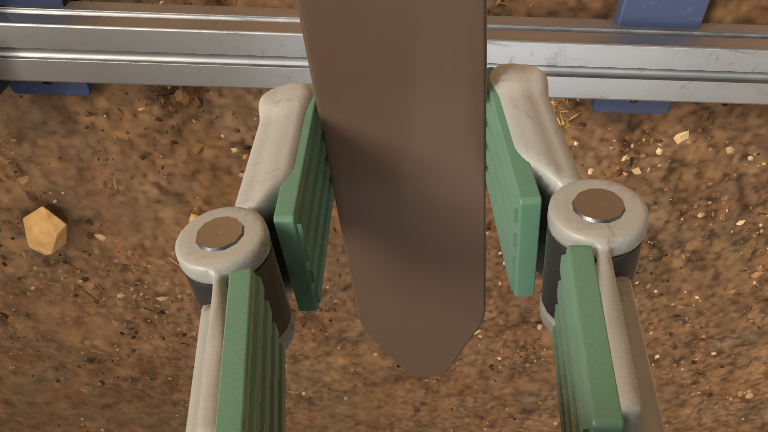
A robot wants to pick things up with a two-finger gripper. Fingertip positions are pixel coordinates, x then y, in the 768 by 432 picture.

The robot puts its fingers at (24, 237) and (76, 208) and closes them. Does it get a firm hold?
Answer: Yes

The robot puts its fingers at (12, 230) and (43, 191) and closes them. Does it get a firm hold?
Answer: No

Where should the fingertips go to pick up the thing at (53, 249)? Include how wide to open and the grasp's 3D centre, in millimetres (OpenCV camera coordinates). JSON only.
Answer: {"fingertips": [[14, 207], [82, 238]], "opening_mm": 61, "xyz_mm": [-305, 7, 596]}

